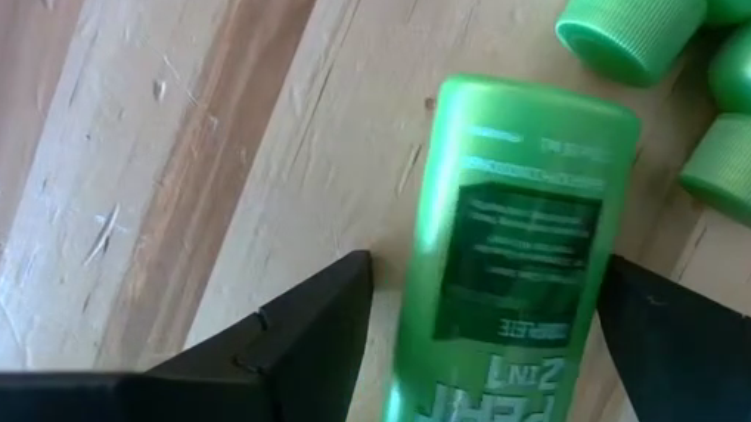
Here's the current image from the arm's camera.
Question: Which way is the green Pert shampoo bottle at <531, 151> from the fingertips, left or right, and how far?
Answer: 0.005 metres right

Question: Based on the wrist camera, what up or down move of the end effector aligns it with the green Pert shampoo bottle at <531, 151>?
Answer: 0.036 metres up

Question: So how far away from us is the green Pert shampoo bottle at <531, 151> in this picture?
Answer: approximately 0.078 metres

